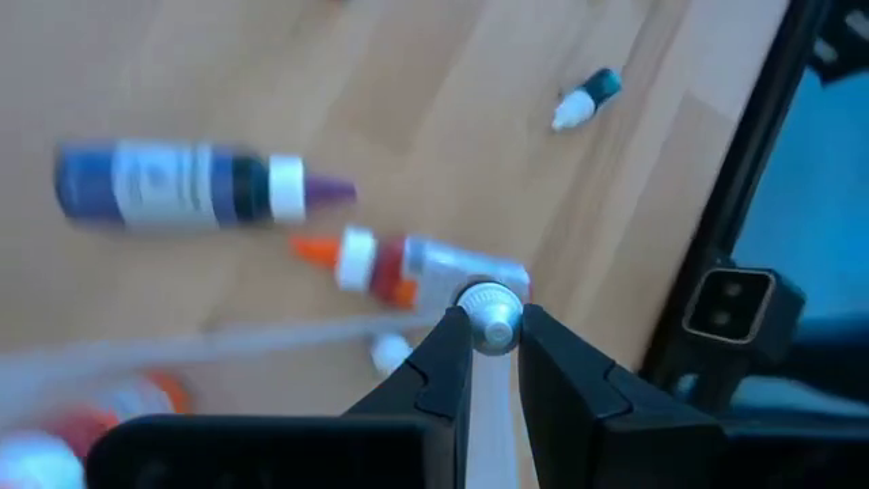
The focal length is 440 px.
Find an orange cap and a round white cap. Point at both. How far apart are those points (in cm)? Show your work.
Orange cap: pixel (318, 250), depth ~ 20.8 cm
Round white cap: pixel (285, 163), depth ~ 20.3 cm
Difference across the image ~ 4.2 cm
Depth difference = 20.8 - 20.3 = 0.5 cm
Distance = sqrt(difference across the image**2 + depth difference**2) = sqrt(4.2**2 + 0.5**2) = 4.2 cm
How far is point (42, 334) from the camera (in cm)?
20.0
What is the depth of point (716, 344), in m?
0.24
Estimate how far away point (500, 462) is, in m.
0.25
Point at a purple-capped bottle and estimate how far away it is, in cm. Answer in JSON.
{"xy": [140, 185], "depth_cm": 18.1}
